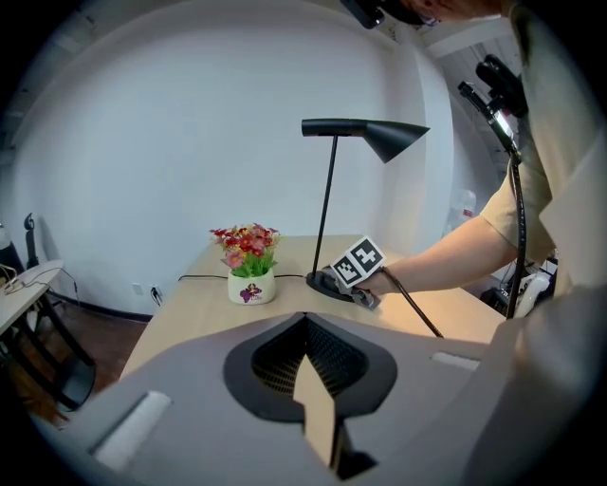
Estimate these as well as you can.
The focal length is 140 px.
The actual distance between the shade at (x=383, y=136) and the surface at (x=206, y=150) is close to 82 cm.
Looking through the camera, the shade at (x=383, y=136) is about 25 cm away.
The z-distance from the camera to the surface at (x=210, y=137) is 58 cm.
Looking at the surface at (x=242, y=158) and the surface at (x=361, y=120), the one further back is the surface at (x=242, y=158).
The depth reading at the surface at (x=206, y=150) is 60 cm.
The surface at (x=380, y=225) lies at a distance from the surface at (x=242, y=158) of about 107 cm.
